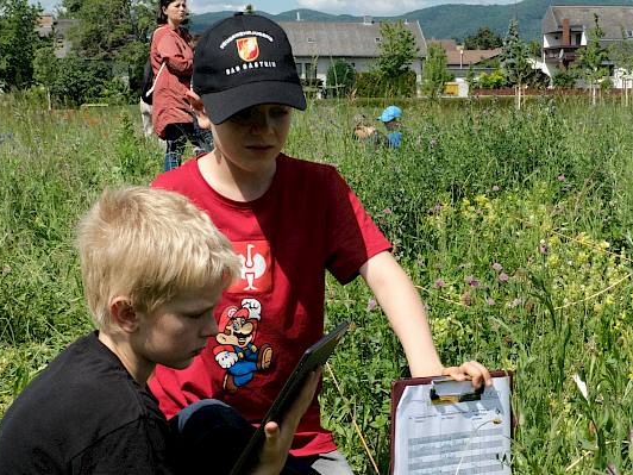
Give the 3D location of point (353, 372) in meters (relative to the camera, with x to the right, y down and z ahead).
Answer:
(0.12, 0.41, 2.86)

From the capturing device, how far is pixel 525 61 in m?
7.97

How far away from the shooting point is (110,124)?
332 inches

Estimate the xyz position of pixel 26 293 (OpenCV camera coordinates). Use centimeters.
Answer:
(-121, 23, 395)

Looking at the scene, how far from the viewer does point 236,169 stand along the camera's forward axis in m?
2.11

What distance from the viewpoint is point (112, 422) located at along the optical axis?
1495mm

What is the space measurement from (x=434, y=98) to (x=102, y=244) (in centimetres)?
612

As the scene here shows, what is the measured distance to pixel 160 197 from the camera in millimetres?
1658

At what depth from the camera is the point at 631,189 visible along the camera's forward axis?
505 centimetres

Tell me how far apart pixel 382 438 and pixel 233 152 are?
1090mm

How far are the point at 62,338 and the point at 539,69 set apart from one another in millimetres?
5706

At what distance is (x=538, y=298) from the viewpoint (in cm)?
266

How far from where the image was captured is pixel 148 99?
289 inches

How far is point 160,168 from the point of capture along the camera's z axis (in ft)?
21.6

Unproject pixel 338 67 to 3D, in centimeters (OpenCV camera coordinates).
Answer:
(21, -162, 888)

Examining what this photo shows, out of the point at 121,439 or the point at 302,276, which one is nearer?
the point at 121,439

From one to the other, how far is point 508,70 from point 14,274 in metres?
5.32

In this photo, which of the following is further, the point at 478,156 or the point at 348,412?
the point at 478,156

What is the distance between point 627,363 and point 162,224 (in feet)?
5.00

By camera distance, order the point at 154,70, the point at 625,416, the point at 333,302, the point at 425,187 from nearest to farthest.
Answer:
the point at 625,416
the point at 333,302
the point at 425,187
the point at 154,70

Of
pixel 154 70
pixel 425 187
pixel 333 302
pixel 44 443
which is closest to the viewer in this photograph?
pixel 44 443

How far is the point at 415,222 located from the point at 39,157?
10.1ft

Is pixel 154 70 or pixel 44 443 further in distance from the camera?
pixel 154 70
